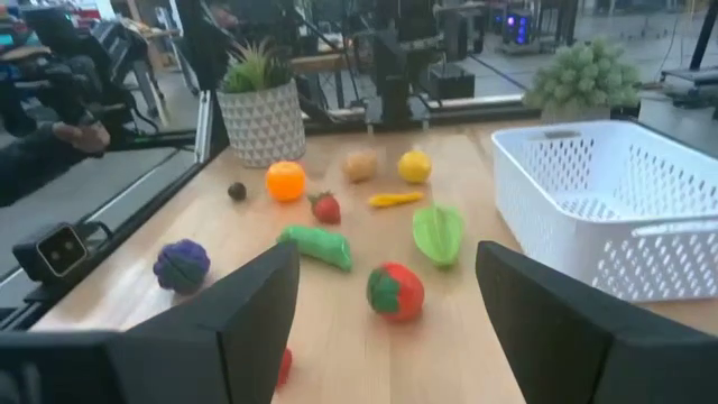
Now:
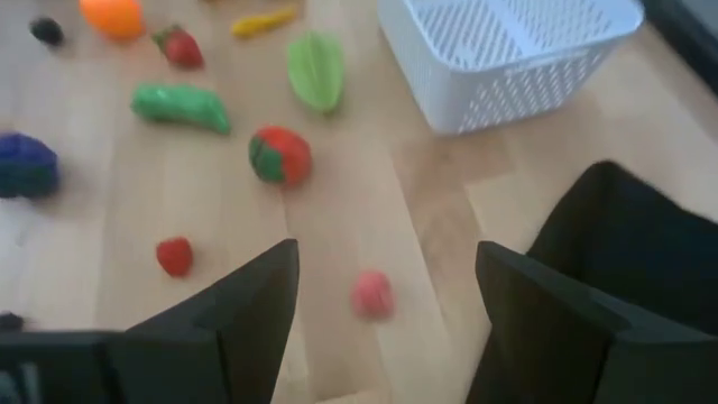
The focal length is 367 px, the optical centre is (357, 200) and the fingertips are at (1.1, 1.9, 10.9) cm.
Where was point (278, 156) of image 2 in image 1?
[396, 285]
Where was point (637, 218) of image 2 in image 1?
out of view
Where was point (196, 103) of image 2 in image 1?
[330, 240]
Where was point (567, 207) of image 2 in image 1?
out of view
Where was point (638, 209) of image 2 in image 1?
out of view
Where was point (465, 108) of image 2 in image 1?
[594, 267]
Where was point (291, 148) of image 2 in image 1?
[408, 282]
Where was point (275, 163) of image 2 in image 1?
[392, 291]
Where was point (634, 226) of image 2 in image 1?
out of view
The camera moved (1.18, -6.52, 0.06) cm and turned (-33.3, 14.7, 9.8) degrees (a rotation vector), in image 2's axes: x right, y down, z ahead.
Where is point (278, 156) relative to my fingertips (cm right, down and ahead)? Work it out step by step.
In image 1: (396, 285)
Lens distortion: small
With the camera's turn undone = (396, 285) rotated by (33.3, -14.7, -9.8) degrees = (294, 64)
Disparity in y = 64 - 156 = -92 px
Pixels from centre = 64 - 200 = -136 px
Depth = (focal length * move down - pixels from centre * move ahead) / disparity = (367 * (-6.52) - (-136) * 0.06) / (-92) = (-2392.84 - (-8.16)) / (-92) = -2384.68 / (-92) = 25.9 cm
Right of the camera = (x - centre x) * depth / focal length = (278 - 357) * 25.9 / 367 = -5.6 cm
Down from the camera = (y - centre y) * depth / focal length = (156 - 200) * 25.9 / 367 = -3.1 cm
From the fingertips = (right, down, depth) - fingertips = (-5.6, -3.1, 25.9) - (1.1, 1.9, 10.9) = (-6.7, -5.0, 15.0) cm
Between the fingers? no
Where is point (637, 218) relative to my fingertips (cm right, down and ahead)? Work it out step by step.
In image 1: out of view, so can't triangulate
Estimated depth ≈ 25.2 cm
Right of the camera ≈ 19.6 cm
Down from the camera ≈ 1.2 cm
From the fingertips = (right, down, depth) - fingertips = (19.6, 1.2, 25.2) - (1.1, 1.9, 10.9) = (18.5, -0.7, 14.3) cm
Between the fingers? no
